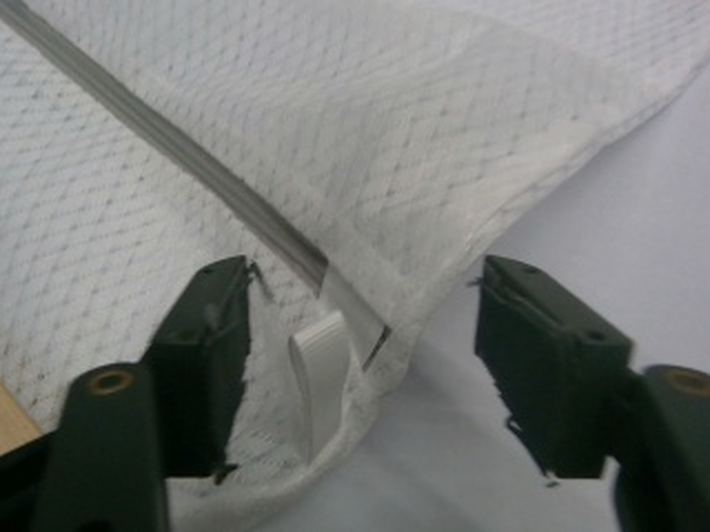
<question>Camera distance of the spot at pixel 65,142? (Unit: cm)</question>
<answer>16.5 centimeters</answer>
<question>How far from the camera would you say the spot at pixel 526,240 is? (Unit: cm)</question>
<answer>15.5 centimeters</answer>
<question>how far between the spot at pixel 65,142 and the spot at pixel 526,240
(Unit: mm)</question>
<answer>162 millimeters</answer>
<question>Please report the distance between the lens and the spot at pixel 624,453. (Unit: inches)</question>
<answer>2.7 inches</answer>
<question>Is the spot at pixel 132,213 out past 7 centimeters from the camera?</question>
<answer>Yes</answer>
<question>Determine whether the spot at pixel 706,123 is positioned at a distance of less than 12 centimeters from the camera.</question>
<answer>No</answer>
